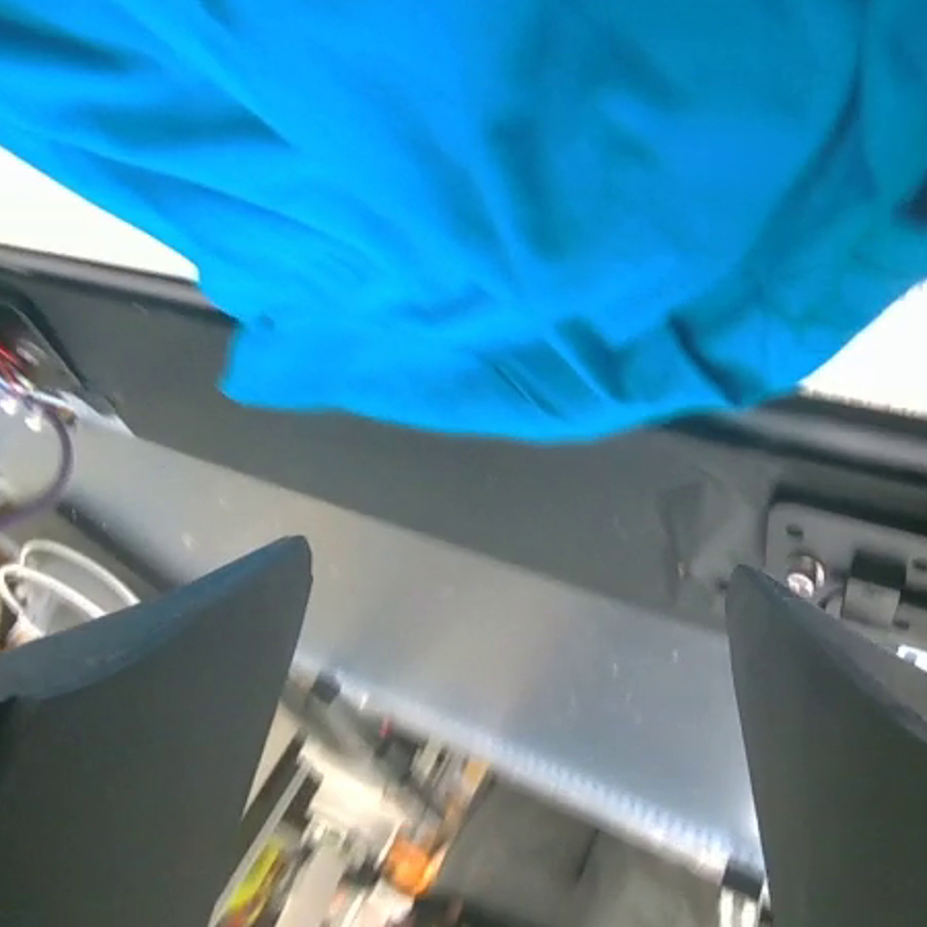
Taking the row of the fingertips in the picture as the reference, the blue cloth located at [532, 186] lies above it.
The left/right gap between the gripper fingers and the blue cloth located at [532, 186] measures 0.7 cm to the right.
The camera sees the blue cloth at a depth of 23.1 cm.
